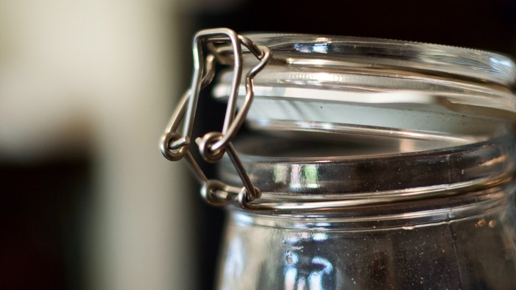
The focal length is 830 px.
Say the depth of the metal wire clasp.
Around 0.245 metres
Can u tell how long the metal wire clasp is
Around 0.054 metres
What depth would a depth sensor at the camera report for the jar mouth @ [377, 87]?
Around 0.255 metres
